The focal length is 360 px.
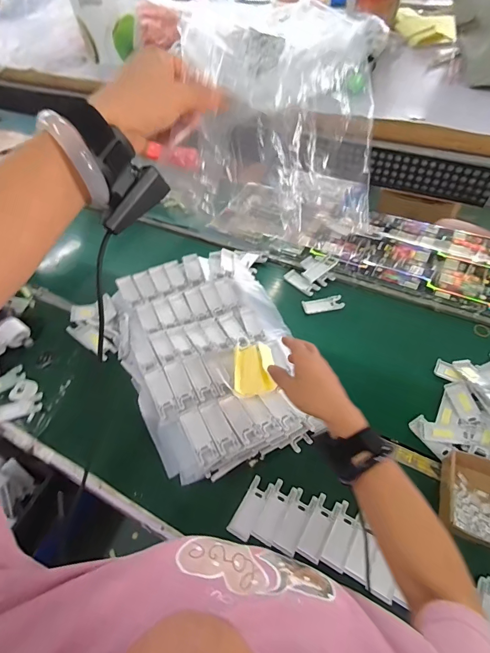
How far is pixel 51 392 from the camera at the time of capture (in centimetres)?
84.0

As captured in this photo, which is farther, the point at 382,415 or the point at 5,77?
the point at 382,415

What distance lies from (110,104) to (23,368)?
79.9 centimetres

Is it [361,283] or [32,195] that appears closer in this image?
[32,195]

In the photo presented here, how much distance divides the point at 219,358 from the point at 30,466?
0.768 meters

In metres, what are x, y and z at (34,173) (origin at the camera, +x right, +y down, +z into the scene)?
(-0.149, -0.108, 0.257)

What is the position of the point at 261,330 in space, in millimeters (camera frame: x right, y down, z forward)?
(38, 9, 869)

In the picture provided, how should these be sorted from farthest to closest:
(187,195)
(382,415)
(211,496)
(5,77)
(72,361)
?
1. (187,195)
2. (72,361)
3. (382,415)
4. (211,496)
5. (5,77)

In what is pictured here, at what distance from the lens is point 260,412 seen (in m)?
0.709

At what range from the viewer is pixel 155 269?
984mm

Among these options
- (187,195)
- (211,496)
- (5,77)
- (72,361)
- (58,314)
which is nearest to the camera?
(5,77)

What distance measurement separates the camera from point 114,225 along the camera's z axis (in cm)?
32.2

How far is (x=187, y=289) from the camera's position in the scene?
3.095 feet

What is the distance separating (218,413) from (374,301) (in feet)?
1.823

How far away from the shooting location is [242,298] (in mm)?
931

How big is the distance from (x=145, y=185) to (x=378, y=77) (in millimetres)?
347

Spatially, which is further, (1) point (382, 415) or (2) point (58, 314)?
(2) point (58, 314)

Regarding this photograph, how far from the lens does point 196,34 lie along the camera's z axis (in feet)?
1.137

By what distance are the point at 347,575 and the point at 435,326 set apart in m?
0.621

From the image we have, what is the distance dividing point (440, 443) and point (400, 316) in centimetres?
35.0

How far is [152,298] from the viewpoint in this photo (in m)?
0.923

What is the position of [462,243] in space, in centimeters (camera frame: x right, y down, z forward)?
(68.2, -26.1, 113.6)

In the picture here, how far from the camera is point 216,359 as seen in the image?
785 mm
